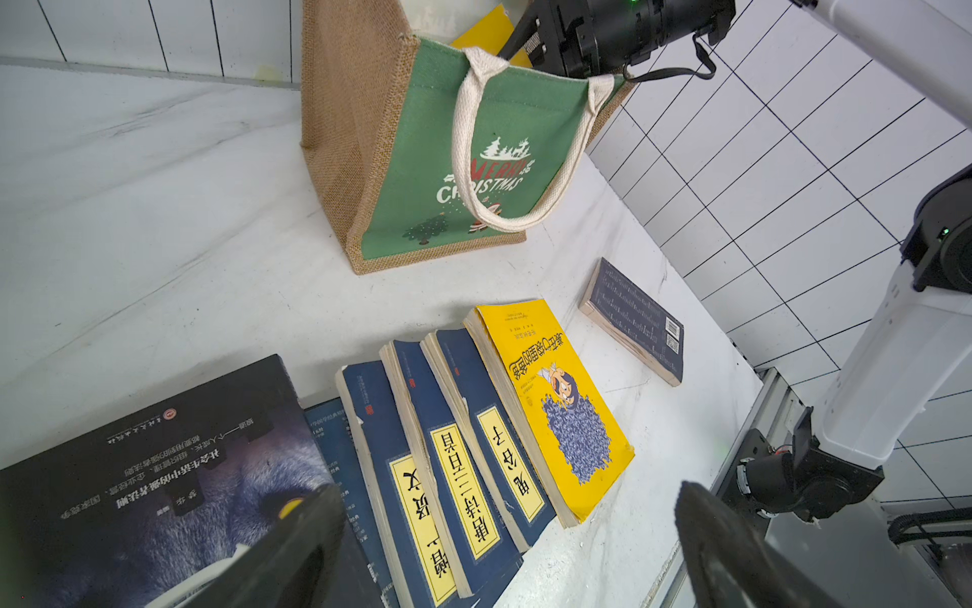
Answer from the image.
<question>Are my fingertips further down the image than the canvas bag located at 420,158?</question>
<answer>Yes.</answer>
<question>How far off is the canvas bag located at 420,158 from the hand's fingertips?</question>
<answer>The fingertips are 250 mm from the canvas bag located at 420,158.</answer>
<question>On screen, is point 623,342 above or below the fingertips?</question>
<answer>In the photo, point 623,342 is above the fingertips.</answer>
